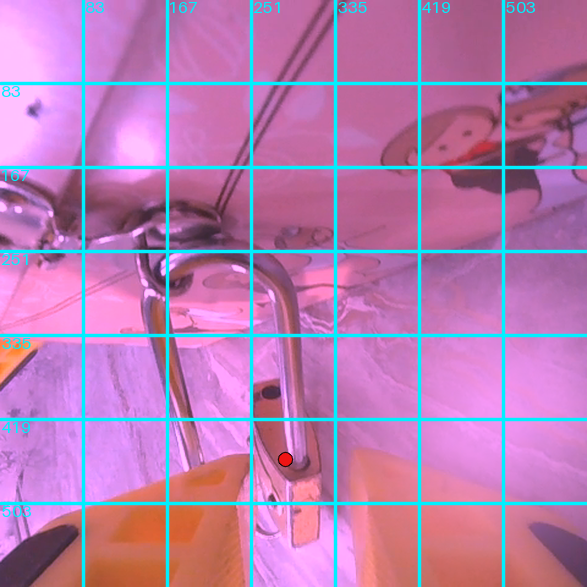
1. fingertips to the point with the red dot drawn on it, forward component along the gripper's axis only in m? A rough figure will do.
About 0.01 m.
